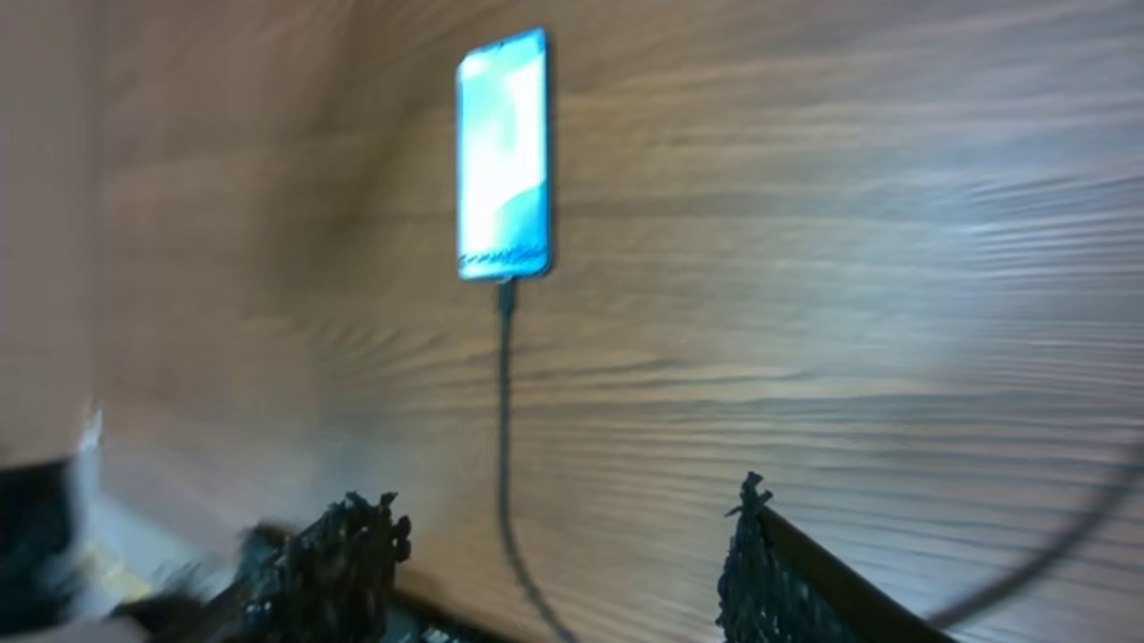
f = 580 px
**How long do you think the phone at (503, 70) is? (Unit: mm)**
Physically, the phone at (503, 70) is about 158 mm in length.

